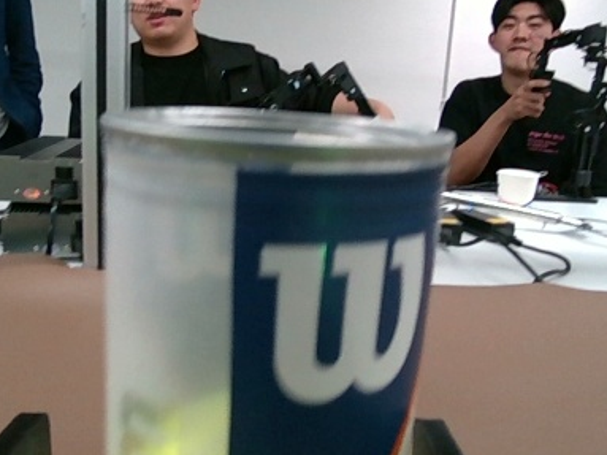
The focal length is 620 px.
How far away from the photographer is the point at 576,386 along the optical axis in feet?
1.607

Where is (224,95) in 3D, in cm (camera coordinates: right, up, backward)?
(-20.5, 33.8, -156.6)

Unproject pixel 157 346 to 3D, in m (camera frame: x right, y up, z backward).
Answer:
(-0.028, -0.023, -0.116)

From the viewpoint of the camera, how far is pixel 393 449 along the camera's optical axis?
0.131 metres

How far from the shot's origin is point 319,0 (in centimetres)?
353.8

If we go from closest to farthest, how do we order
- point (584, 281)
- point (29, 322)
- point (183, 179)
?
1. point (183, 179)
2. point (29, 322)
3. point (584, 281)

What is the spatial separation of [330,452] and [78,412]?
0.317 metres

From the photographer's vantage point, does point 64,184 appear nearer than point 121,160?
No

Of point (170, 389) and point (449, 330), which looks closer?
point (170, 389)

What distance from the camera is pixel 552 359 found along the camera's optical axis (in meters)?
0.536

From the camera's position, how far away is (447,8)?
3610 mm

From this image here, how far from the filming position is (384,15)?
3590 millimetres

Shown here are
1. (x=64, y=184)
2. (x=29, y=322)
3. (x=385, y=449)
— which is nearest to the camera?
(x=385, y=449)

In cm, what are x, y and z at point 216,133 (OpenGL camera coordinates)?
(-1.5, 1.6, -10.5)

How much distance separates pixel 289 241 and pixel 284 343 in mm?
19

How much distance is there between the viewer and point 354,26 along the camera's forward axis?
11.783 ft

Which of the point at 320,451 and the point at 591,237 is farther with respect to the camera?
the point at 591,237

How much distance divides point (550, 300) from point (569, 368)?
0.544 ft

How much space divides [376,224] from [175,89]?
4.867 feet

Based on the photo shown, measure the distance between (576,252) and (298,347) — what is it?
0.903 meters

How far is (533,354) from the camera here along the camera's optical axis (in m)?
0.543

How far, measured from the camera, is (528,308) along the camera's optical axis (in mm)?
651

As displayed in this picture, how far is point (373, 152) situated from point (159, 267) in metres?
0.044
